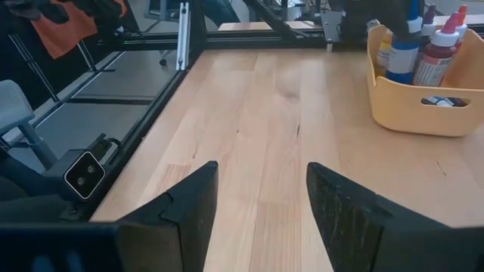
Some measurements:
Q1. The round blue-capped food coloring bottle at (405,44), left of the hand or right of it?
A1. Right

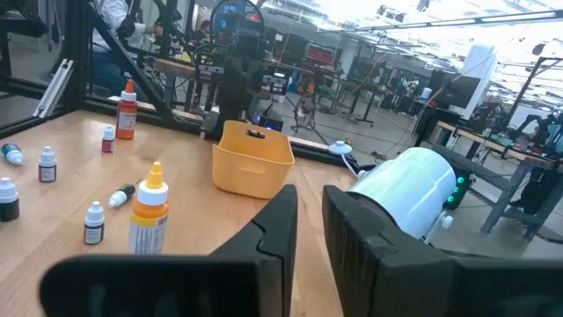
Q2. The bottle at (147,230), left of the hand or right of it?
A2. Left

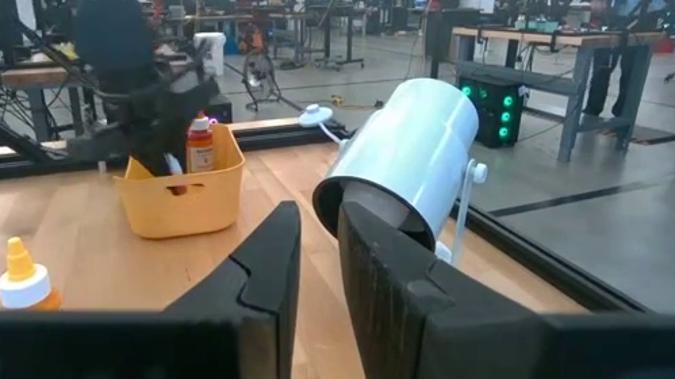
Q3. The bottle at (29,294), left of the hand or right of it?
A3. Left

